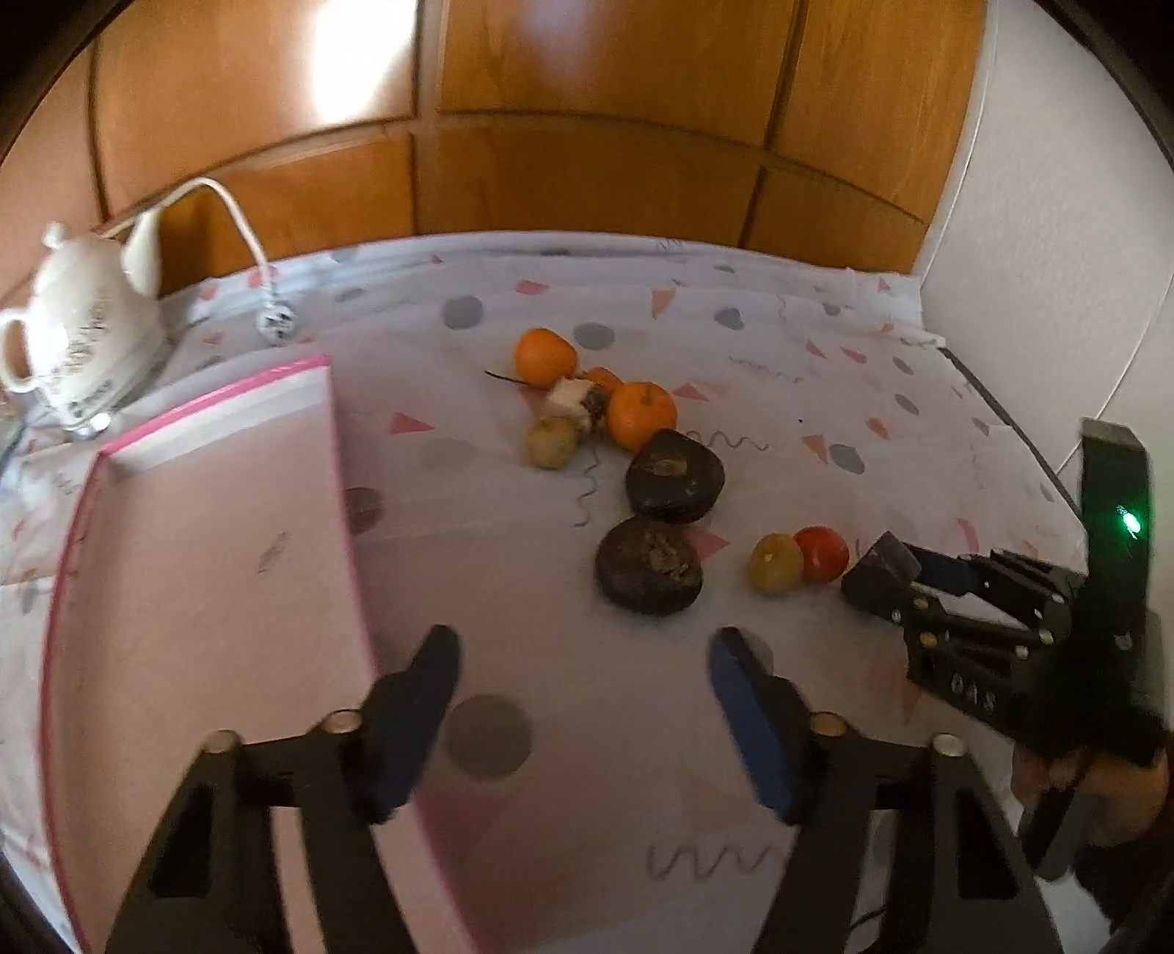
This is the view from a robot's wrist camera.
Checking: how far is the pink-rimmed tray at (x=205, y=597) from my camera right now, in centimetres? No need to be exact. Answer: ~15 centimetres
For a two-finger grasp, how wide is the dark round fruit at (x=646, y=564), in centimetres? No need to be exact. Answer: ~4 centimetres
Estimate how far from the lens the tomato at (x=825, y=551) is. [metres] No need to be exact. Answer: ~0.19 metres
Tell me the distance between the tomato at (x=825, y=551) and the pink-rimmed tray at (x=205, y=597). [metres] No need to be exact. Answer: ~0.29 metres
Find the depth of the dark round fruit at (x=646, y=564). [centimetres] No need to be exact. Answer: ~17 centimetres
